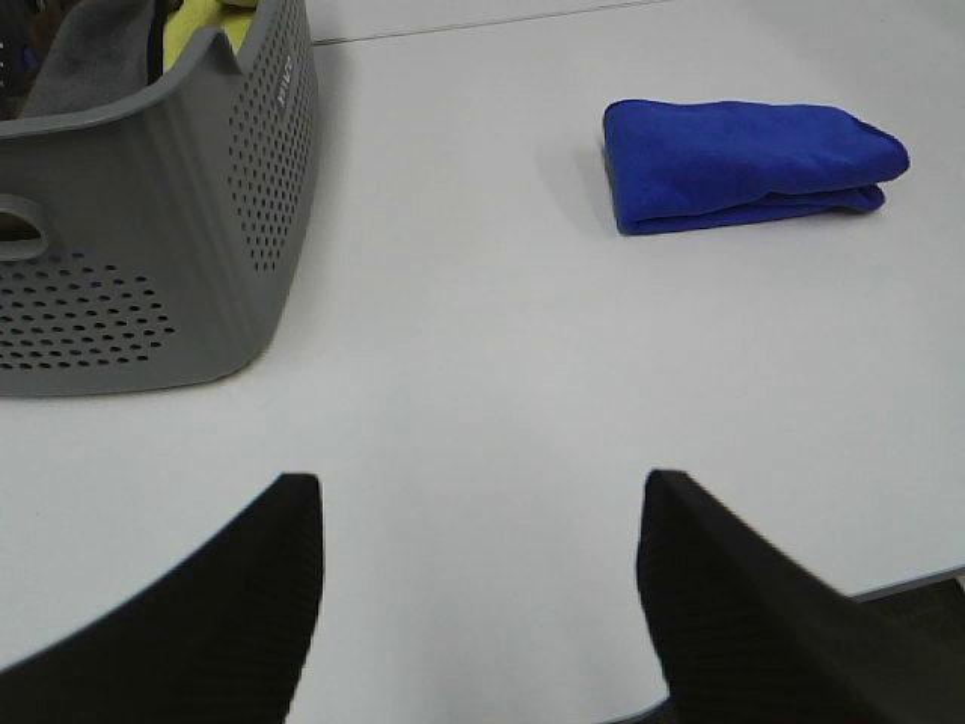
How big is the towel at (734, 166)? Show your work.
Real span: about 19.3 cm
Opposite edges: (611, 166), (908, 166)
Span in the image = 908 - 611 = 297 px
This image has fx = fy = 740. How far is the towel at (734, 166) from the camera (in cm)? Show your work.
Depth = focal length * real span / span in the image = 740 * 19.3 / 297 = 48.1 cm
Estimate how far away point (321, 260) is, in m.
0.505
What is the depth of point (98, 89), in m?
0.433
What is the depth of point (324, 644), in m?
0.346
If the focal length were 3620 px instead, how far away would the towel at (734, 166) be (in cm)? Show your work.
Depth = focal length * real span / span in the image = 3620 * 19.3 / 297 = 235.2 cm
